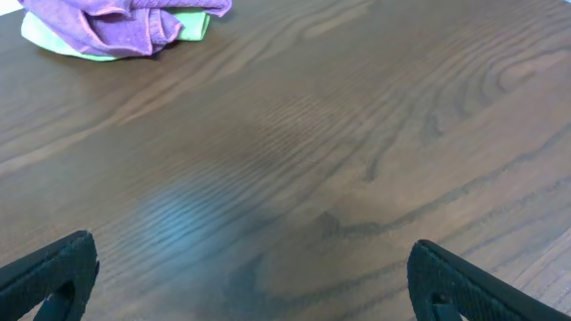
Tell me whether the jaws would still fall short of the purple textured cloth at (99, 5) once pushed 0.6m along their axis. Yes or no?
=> No.
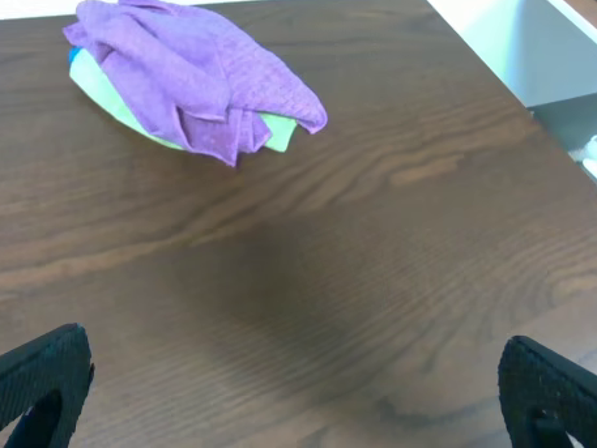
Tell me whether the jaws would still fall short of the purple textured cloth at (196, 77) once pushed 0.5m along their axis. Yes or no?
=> No.
